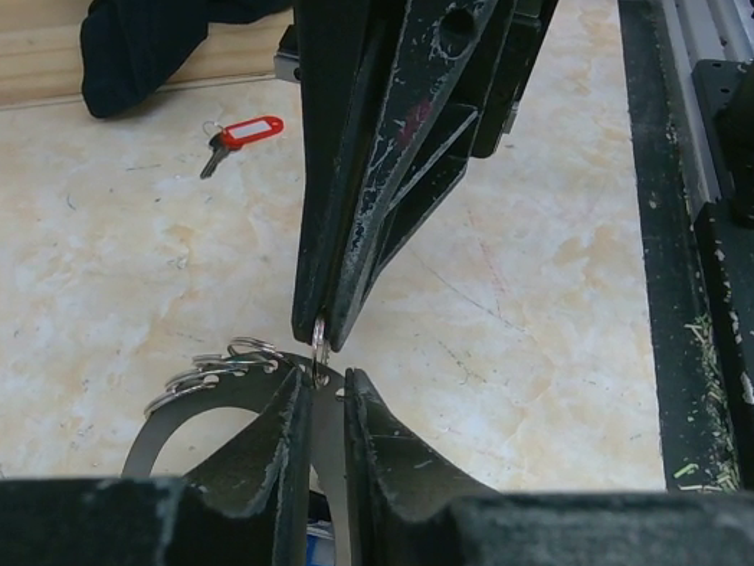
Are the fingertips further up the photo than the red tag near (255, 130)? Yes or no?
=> no
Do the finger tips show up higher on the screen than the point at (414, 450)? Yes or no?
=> yes
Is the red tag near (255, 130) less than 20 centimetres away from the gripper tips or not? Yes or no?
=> no
